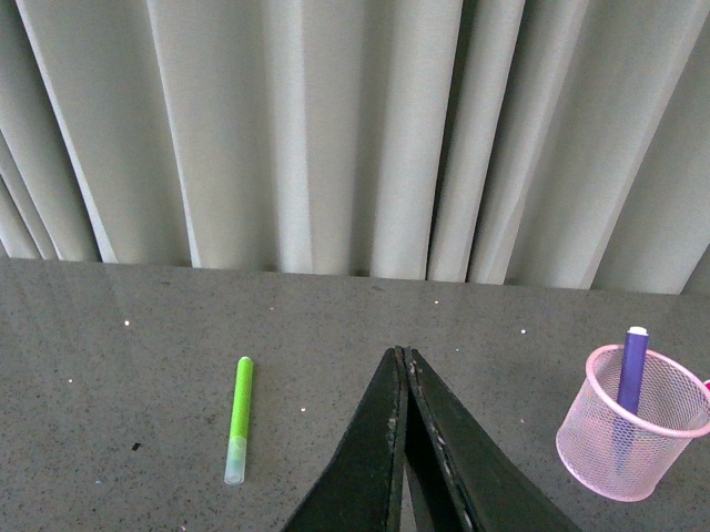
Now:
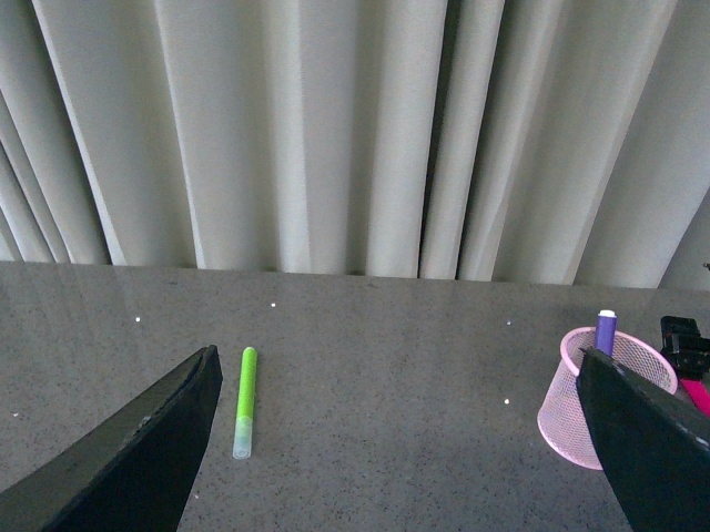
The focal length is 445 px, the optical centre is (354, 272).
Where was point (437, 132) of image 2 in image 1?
[450, 125]
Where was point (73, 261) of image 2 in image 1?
[61, 257]
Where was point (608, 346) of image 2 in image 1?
[638, 367]
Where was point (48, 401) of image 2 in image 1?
[26, 415]
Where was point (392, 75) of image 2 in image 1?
[402, 63]
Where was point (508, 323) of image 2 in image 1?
[522, 331]
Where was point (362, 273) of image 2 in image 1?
[366, 273]
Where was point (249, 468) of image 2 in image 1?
[242, 495]
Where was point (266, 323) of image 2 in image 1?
[264, 328]
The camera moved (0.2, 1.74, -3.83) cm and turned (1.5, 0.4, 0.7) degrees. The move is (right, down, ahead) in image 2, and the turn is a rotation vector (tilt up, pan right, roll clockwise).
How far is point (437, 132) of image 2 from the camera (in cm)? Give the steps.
Match in image 1: (450, 125)
Lens distortion: small
With the camera's turn undone = (450, 125) rotated by (-1.5, -0.4, -0.7) degrees = (444, 137)
Disparity in x = 444 - 437 = 7 px, too small to triangulate
Estimated depth: about 56.9 cm
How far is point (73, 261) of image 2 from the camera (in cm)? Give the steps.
Match in image 1: (61, 257)
Lens distortion: small
With the camera's turn undone = (61, 257) rotated by (-1.5, -0.4, -0.7) degrees = (57, 272)
Disparity in x = 57 - 73 = -16 px
Pixels from centre = 57 - 354 = -297 px
Depth = (focal length * move right - pixels from centre * move ahead) / disparity = (445 * 0.2 - (-297) * (-3.83)) / (-16) = (89 - 1137.51) / (-16) = -1048.51 / (-16) = 65.5 cm
